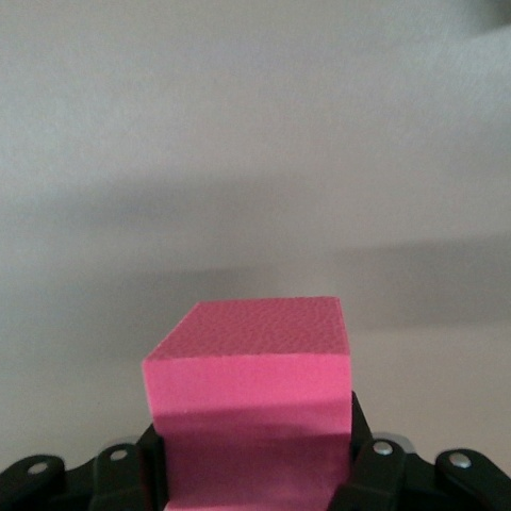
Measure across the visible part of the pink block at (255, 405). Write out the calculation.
True size ≈ 5.5 cm
Opposite edges: (150, 409), (350, 403)
Size in the image = √((350 − 150)² + (409 − 403)²) = 200 px
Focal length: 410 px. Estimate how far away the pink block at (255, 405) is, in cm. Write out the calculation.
Distance = focal length × true size / size in the image = 410 × 5.5 / 200 = 11.3 cm
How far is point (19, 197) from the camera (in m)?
0.29
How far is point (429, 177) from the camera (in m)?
0.26
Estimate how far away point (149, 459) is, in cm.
11.7
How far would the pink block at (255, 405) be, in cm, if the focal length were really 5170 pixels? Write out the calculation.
Distance = focal length × true size / size in the image = 5170 × 5.5 / 200 = 142.2 cm
